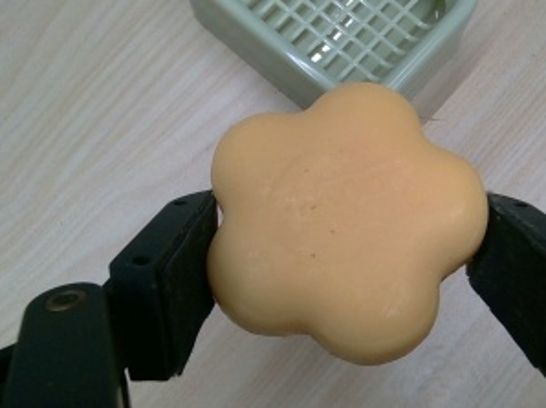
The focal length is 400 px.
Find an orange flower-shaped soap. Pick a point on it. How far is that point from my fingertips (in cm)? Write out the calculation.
Where the fingertips would meet: pixel (356, 226), depth ≈ 11.2 cm
Orange flower-shaped soap: pixel (354, 205), depth ≈ 8.0 cm
Forward = object depth − fingertip depth = 8.0 − 11.2 = -3.2 cm
Right of the fingertips ≈ -0.3 cm
Down from the fingertips ≈ -0.5 cm
Distance = √(forward² + right² + down²) = √((-3.2)² + (-0.3)² + (-0.5)²) = 3.3 cm
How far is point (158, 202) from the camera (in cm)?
18.5
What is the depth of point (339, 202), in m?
0.080
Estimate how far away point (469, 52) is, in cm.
19.6
